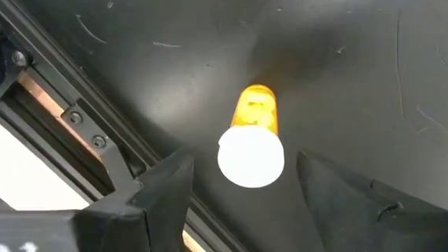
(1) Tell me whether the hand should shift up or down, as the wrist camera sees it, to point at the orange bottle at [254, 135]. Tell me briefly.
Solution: Shift up.
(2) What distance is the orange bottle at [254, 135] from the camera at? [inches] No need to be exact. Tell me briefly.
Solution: The orange bottle at [254, 135] sits about 4 inches away.
